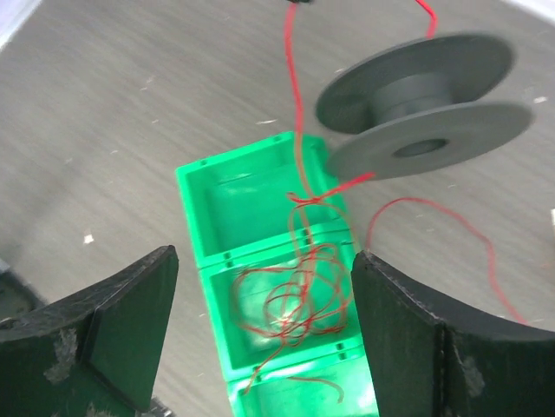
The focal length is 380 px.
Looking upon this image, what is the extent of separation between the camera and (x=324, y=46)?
53.1cm

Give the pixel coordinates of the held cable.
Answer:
(298,107)

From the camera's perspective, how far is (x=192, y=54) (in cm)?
54.9

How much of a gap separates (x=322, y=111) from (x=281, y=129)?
0.115 metres

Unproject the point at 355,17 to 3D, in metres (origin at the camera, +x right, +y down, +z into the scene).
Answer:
(0.110, -0.270, 0.535)

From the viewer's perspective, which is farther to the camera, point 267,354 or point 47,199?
point 47,199

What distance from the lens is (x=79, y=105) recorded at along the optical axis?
552mm

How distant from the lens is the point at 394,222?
1.561 feet

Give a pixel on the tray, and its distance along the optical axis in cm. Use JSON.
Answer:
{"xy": [197, 200], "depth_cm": 45.0}

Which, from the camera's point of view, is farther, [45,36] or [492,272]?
[45,36]

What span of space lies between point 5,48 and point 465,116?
0.673 m

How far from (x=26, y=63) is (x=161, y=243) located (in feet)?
1.212

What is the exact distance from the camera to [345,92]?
37.6 cm

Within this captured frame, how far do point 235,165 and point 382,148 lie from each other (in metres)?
0.176

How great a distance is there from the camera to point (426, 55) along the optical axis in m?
0.332

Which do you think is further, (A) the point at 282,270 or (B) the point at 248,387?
(A) the point at 282,270

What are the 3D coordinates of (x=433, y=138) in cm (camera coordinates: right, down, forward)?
(15.1, -6.8, 36.8)

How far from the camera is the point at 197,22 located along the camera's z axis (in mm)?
559

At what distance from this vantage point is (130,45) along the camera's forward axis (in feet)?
1.845
